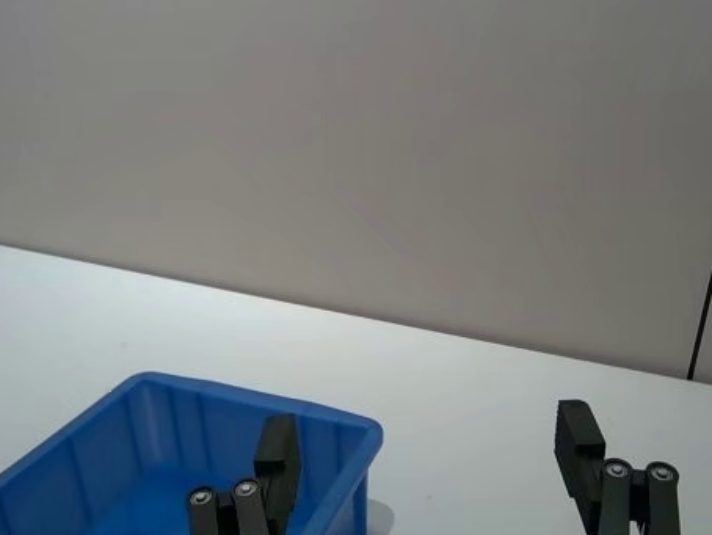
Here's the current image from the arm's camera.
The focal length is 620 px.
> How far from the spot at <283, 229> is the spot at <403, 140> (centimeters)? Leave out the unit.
17.3
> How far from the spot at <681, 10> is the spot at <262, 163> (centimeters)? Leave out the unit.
40.8
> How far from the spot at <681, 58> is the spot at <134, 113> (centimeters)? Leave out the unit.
55.0
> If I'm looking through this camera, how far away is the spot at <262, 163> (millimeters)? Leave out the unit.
650
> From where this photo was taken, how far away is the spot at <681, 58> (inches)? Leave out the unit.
17.6
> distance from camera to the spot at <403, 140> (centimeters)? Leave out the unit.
57.2
